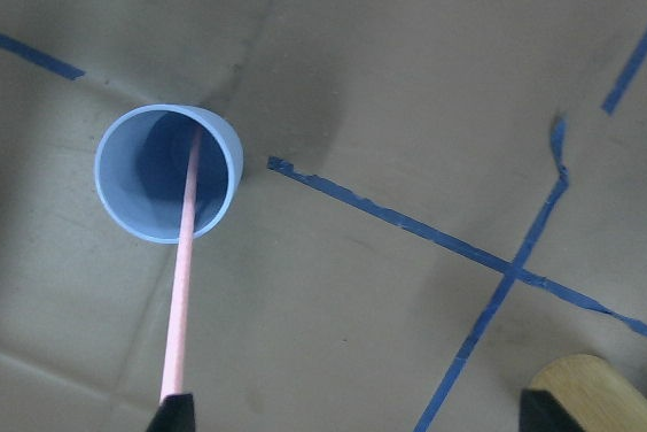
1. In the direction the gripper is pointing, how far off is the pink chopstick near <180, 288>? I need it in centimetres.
About 11.3 centimetres.
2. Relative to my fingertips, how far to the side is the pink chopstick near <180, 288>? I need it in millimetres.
Left: 81 millimetres.
